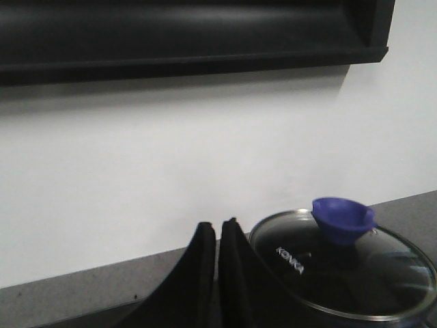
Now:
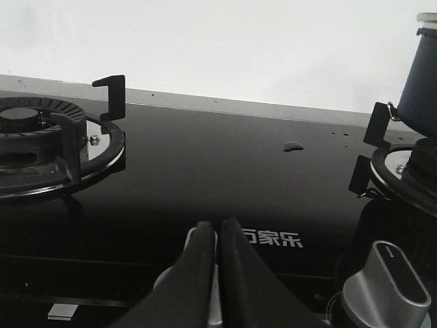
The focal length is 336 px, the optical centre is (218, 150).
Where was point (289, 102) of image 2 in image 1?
[172, 247]
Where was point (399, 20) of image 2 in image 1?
[250, 156]
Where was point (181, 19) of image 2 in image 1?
[30, 214]
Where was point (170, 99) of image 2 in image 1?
[38, 298]
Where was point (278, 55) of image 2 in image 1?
[148, 212]
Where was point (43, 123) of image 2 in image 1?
out of view
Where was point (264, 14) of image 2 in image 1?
[122, 184]
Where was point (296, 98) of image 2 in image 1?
[178, 242]
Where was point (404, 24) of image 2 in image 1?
[255, 157]
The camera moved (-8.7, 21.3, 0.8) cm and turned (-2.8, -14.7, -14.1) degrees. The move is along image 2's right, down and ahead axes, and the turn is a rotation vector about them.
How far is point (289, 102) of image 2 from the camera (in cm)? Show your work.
Same point in image 1: (172, 247)
Lens distortion: small
With the camera's turn undone = (172, 247) rotated by (2.8, 14.7, 14.1) degrees = (238, 225)
Shift in y = 225 - 102 = 123 px
Pixels from centre = 225 - 150 = 75 px
Depth = (focal length × move down - pixels from centre × move ahead) / shift = (336 × 21.3 - 75 × 0.8) / 123 = (7156.8 - 60) / 123 = 7096.8 / 123 = 57.7 cm
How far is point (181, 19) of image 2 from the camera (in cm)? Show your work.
Same point in image 1: (30, 214)
Lens distortion: small
With the camera's turn undone = (30, 214) rotated by (2.8, 14.7, 14.1) degrees = (124, 159)
Shift in y = 159 - 19 = 140 px
Pixels from centre = 159 - 150 = 9 px
Depth = (focal length × move down - pixels from centre × move ahead) / shift = (336 × 21.3 - 9 × 0.8) / 140 = (7156.8 - 7.2) / 140 = 7149.6 / 140 = 51.1 cm
